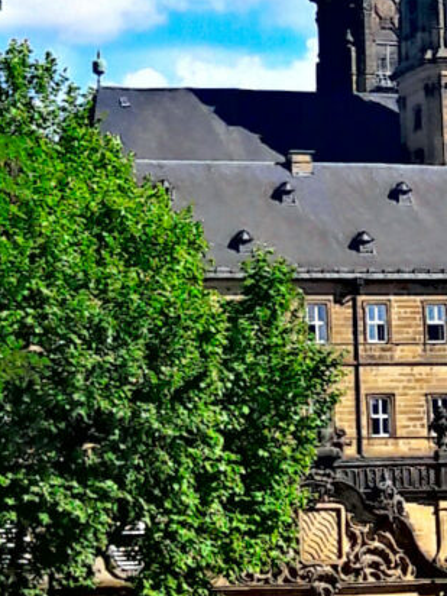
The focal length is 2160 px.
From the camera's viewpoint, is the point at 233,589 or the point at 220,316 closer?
the point at 220,316

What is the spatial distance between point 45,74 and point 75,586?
1217cm

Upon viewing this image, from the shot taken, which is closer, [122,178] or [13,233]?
[13,233]

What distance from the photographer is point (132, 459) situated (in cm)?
3769

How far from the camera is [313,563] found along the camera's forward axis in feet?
172

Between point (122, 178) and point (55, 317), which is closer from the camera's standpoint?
point (55, 317)

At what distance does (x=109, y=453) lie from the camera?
37543 millimetres

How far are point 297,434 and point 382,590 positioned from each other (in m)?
8.77

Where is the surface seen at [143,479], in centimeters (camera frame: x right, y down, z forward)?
(-140, 321, 3828)

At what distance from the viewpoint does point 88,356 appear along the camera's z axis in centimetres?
3731

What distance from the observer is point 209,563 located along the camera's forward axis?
39.8 meters

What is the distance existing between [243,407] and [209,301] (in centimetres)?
253

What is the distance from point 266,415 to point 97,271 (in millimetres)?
6892

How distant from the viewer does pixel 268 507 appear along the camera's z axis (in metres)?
43.2

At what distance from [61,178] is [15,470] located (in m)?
6.86

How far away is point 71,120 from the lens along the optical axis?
44923mm

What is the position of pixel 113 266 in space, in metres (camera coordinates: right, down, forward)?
(-2.02, -0.57, 39.74)

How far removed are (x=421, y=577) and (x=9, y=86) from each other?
1700 cm

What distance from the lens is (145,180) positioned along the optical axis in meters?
47.9

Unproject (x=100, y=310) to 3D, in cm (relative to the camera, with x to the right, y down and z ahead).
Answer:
(-217, 22, 3817)

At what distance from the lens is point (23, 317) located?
37116 millimetres
